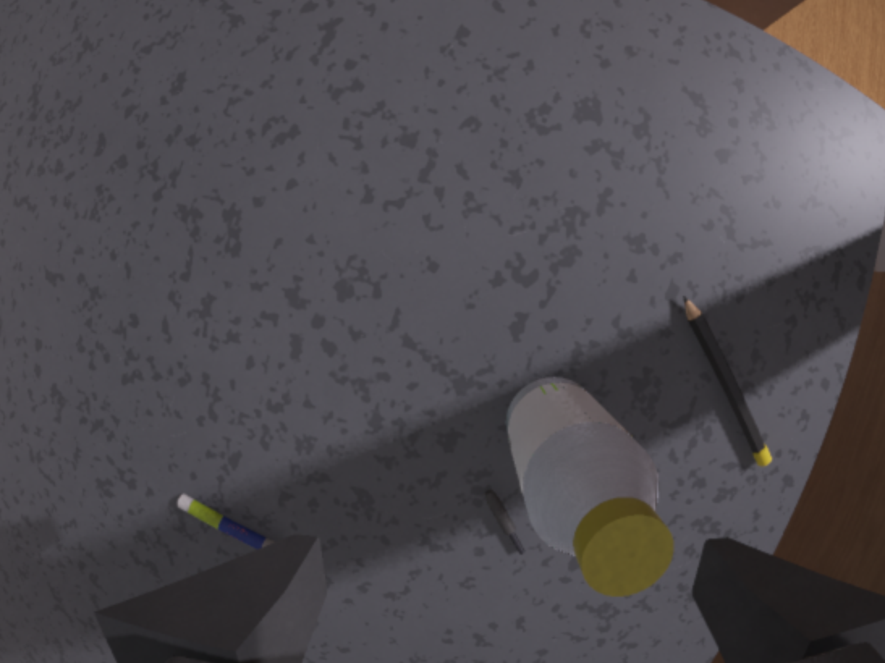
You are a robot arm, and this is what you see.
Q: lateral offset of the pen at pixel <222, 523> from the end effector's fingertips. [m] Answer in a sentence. The TCP must translate sideways to align with the pen at pixel <222, 523>, by 0.172 meters left.
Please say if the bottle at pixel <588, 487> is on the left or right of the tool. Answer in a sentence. Relative to my fingers, the bottle at pixel <588, 487> is on my right.
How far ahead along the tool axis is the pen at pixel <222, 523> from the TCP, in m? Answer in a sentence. To be level with the pen at pixel <222, 523>, the gripper must still advance 0.157 meters.
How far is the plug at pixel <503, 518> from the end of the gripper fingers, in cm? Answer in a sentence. From the end effector fingertips to the plug at pixel <503, 518> it is 18.3 centimeters.
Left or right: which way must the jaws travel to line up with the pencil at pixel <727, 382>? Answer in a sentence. Compared with the jaws, the pencil at pixel <727, 382> is off to the right.
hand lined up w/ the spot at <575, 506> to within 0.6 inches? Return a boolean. False
